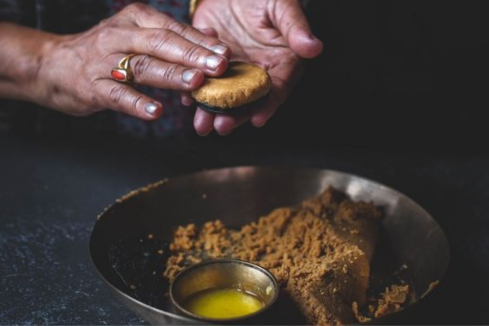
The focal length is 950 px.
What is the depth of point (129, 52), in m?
0.736
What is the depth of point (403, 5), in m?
0.942
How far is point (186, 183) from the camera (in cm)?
79.6
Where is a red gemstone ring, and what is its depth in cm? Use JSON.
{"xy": [123, 70], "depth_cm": 72.6}
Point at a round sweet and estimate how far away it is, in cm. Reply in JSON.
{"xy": [235, 86], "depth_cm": 68.9}
